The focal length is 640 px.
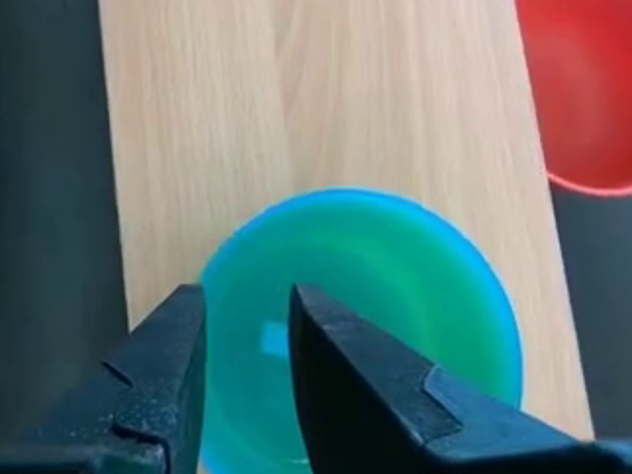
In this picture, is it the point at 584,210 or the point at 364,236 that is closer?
the point at 364,236

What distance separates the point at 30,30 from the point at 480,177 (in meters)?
0.30

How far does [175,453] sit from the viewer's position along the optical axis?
0.06 metres

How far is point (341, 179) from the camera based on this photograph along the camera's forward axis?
0.29 meters

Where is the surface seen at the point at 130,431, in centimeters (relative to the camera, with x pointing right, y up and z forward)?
(-1.8, -1.9, 6.0)

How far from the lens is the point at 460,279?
23.8 cm

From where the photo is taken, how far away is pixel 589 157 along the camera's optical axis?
1.538 ft

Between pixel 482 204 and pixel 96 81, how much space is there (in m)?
0.25

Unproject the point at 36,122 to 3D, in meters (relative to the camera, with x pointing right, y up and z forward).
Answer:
(-0.180, 0.074, 0.389)

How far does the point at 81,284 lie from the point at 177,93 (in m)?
0.17

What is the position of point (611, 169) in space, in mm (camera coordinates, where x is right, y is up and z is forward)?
(188, 44, 453)

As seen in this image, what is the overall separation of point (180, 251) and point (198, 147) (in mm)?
45

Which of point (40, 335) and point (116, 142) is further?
point (40, 335)

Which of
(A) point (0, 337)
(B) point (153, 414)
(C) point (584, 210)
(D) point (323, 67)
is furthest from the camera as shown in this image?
(C) point (584, 210)

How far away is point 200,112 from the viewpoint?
272 millimetres

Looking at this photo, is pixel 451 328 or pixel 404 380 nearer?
pixel 404 380

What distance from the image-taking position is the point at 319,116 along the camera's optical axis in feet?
0.94

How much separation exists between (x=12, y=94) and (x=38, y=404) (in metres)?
0.20

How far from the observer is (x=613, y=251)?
48.9 centimetres

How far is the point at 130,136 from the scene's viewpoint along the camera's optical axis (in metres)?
0.26

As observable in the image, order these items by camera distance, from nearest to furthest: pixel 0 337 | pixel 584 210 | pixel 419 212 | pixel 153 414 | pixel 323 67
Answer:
pixel 153 414 → pixel 419 212 → pixel 323 67 → pixel 0 337 → pixel 584 210

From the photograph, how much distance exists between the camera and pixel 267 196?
276 mm

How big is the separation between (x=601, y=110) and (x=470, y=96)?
0.21 metres
